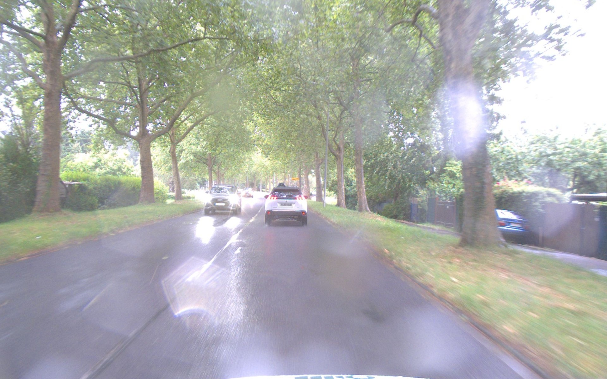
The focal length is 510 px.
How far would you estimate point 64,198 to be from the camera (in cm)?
3374

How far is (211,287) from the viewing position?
7.72 m

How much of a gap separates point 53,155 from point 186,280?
13980 millimetres

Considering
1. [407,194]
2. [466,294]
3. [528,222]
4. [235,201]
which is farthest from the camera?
[407,194]

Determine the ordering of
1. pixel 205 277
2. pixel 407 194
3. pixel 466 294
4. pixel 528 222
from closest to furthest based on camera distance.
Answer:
pixel 466 294 → pixel 205 277 → pixel 528 222 → pixel 407 194

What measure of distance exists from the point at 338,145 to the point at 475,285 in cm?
3501

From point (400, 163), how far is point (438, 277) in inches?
1359

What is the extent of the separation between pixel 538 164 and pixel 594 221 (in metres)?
9.38

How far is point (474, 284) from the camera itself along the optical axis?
24.2ft

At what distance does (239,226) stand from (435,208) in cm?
2185

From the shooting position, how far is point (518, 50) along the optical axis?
784 centimetres

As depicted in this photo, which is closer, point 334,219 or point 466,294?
point 466,294

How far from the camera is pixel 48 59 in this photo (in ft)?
63.5

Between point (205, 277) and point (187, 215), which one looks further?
point (187, 215)

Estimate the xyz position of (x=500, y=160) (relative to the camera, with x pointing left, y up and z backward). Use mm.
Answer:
(-12569, 1637, -33336)

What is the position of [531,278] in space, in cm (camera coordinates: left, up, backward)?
(-377, -149, -862)

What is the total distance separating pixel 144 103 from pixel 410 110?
57.3ft

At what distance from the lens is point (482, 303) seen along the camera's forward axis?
20.1 ft

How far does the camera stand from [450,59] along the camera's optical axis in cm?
1266

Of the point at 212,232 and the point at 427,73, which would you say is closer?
the point at 212,232

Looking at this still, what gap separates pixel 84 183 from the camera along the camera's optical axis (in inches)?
1464

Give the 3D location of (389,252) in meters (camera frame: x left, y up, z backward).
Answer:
(-1.82, -1.41, -11.45)

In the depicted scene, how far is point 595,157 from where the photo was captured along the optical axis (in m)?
26.0
